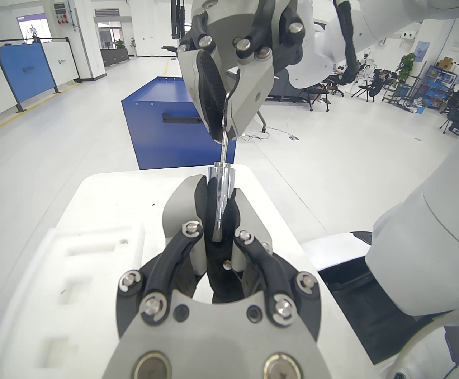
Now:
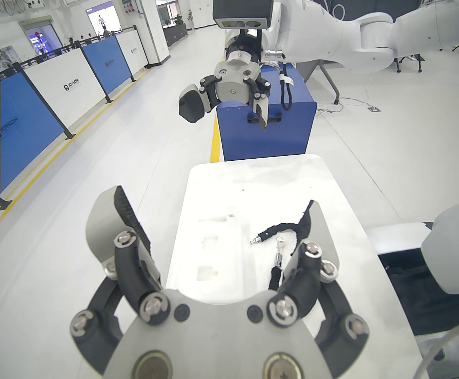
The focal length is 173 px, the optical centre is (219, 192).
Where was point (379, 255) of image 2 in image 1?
[318, 272]
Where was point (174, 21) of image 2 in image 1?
[115, 44]
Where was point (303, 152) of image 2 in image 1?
[230, 161]
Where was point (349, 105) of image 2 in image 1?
[274, 134]
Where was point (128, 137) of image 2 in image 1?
[34, 151]
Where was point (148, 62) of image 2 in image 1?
[79, 76]
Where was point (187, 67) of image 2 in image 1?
[123, 86]
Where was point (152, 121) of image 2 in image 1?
[70, 134]
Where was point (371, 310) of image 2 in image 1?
[327, 364]
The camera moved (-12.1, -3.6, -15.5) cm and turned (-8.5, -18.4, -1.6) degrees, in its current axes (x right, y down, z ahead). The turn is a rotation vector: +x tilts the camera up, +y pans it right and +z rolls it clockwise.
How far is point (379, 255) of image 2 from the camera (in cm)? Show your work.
Same point in image 1: (318, 272)
Lens distortion: too large to triangulate
Estimated depth ≈ 67.1 cm
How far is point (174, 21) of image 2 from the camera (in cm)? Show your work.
Same point in image 1: (115, 44)
Lens distortion: too large to triangulate
Estimated depth ≈ 568.2 cm
